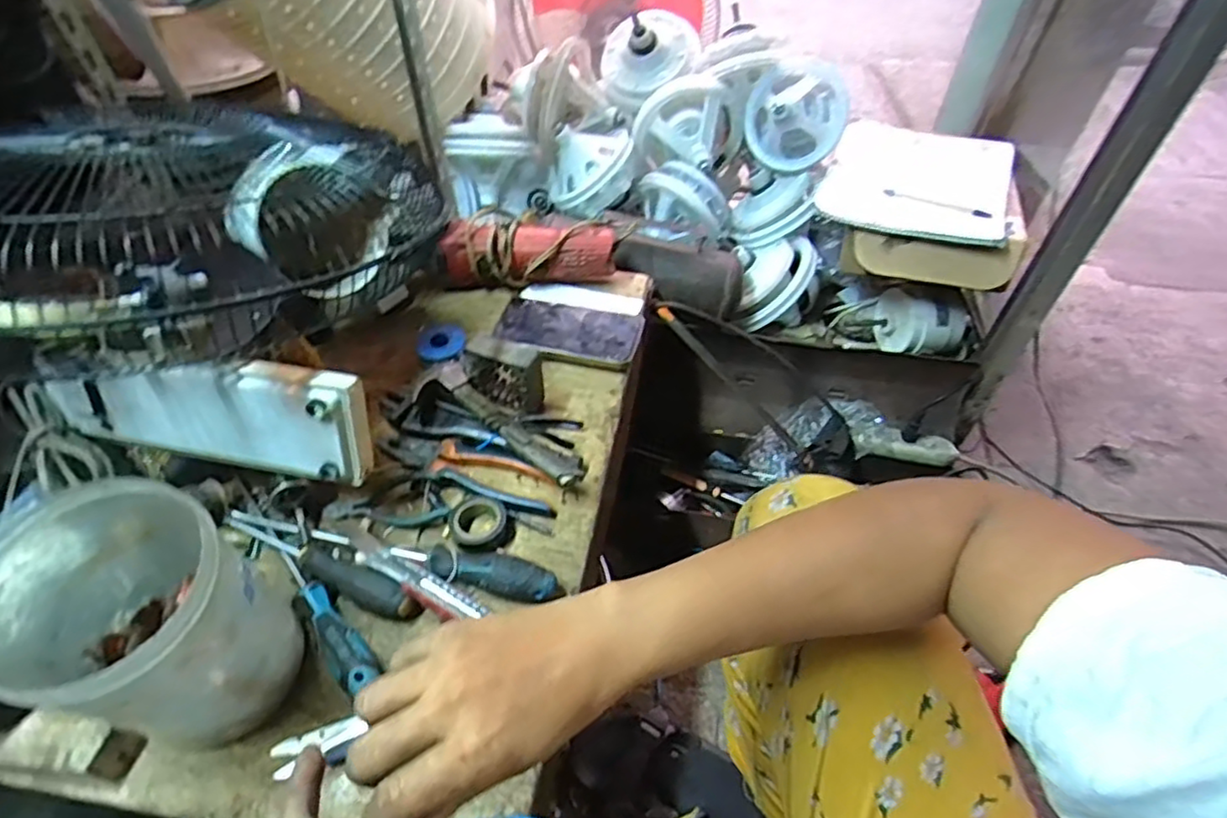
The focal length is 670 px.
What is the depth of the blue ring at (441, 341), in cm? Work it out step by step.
Opposite edges: (416, 343), (466, 343)
Real span across the line of sight: about 5.4 cm
Span in pixels = 466 - 416 = 50 px
Distance from the camera = focal length * real span / span in pixels = 670 * 5.4 / 50 = 72.4 cm
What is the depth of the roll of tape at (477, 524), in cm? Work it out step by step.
Opposite edges: (447, 525), (513, 525)
Real span across the line of sight: about 6.0 cm
Span in pixels = 513 - 447 = 66 px
Distance from the camera = focal length * real span / span in pixels = 670 * 6.0 / 66 = 60.9 cm
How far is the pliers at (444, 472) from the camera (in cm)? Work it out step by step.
Opposite edges: (377, 448), (555, 511)
Real span across the line of sight: about 18.2 cm
Span in pixels = sqrt((555 - 377)^2 + (511 - 448)^2) = 189 px
Distance from the camera = focal length * real span / span in pixels = 670 * 18.2 / 189 = 64.5 cm
